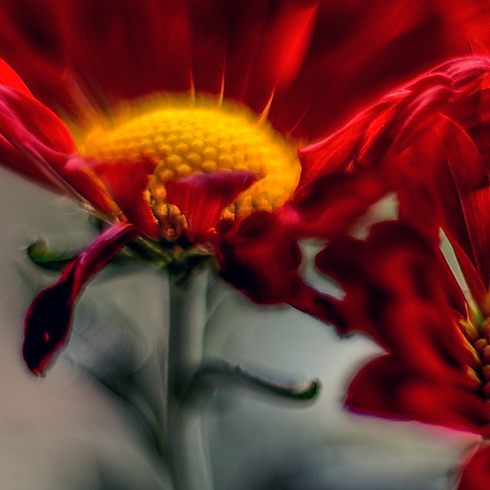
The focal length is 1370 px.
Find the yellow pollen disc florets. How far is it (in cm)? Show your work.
Position in the image: (198, 151)
Edges: (89, 134), (299, 171)
Apparent span = √((299 - 89)² + (171 - 134)²) = 213 px
Actual span ≈ 1.8 cm
Distance from the camera = focal length × actual span / apparent span = 1370 × 1.8 / 213 = 11.6 cm
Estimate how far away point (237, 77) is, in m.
0.125
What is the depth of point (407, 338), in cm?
8.6
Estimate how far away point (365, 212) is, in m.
0.091
